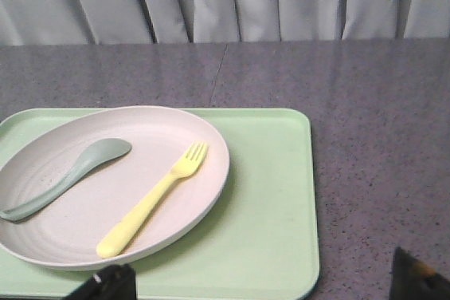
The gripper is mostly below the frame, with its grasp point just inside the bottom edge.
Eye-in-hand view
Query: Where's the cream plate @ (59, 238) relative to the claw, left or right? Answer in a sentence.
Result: For the cream plate, it's left.
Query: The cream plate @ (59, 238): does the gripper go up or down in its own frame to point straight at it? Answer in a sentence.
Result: Move the gripper down.
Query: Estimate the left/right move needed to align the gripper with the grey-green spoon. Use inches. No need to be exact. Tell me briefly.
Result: Best guess: 6in left.
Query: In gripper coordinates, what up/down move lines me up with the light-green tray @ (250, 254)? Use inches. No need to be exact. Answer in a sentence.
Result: Move 4in down.
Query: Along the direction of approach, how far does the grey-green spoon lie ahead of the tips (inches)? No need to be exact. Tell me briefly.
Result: Approximately 12in.
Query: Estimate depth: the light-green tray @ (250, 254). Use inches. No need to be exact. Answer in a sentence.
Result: I'd say 13in.
